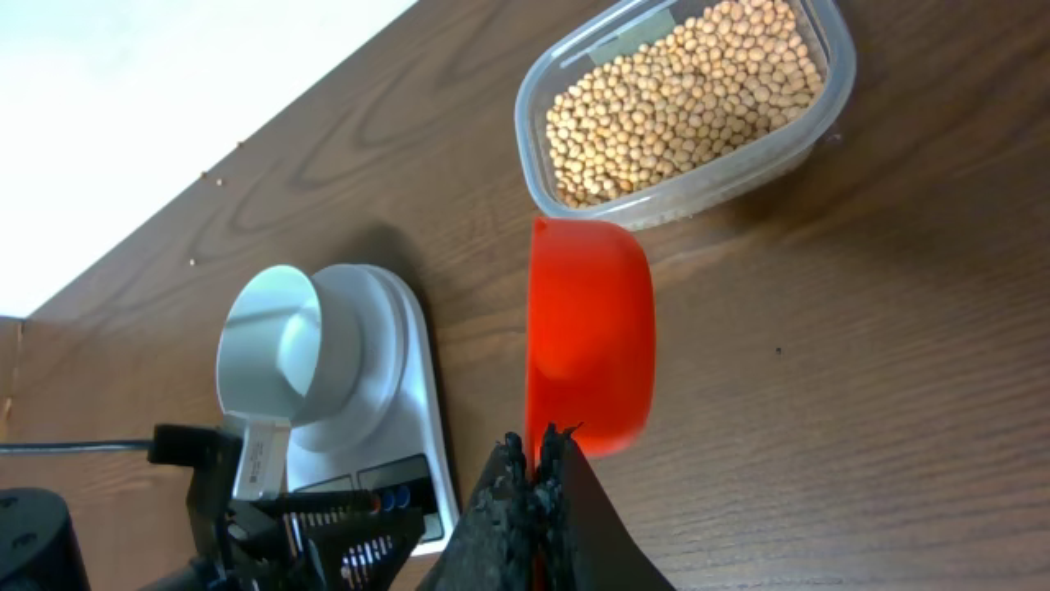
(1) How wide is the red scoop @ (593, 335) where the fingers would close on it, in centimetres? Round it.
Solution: 3 cm
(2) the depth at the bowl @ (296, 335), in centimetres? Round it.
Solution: 41 cm
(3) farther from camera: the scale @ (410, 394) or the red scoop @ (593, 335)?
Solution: the scale
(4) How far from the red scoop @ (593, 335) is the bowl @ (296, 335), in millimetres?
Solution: 359 mm
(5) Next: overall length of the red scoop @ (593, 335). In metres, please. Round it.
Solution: 0.05 m
